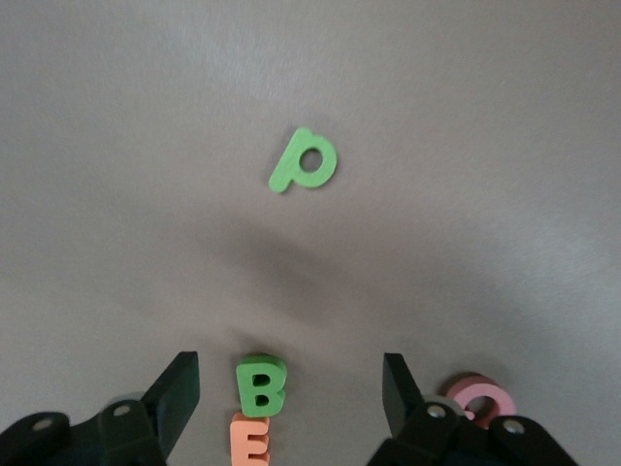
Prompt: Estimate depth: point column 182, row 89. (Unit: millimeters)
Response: ~177mm

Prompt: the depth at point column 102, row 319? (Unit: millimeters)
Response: ~201mm

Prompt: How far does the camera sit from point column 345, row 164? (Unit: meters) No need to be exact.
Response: ~0.18m

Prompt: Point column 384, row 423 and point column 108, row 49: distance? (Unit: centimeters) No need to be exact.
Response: ~24cm

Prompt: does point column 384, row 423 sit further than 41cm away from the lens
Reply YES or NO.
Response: NO

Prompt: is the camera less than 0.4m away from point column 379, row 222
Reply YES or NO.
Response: YES

